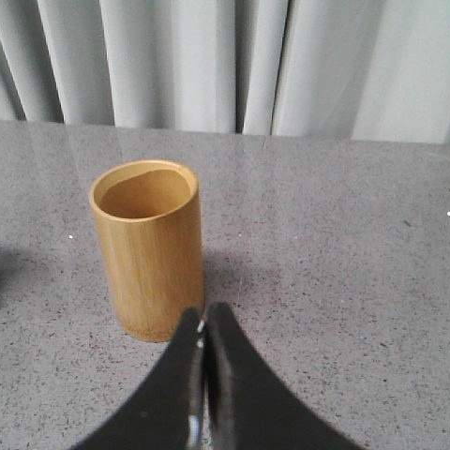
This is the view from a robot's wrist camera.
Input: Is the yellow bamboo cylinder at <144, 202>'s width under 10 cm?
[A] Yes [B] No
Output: A
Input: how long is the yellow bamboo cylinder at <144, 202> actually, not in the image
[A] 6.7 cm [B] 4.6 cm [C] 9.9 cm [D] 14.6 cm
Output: D
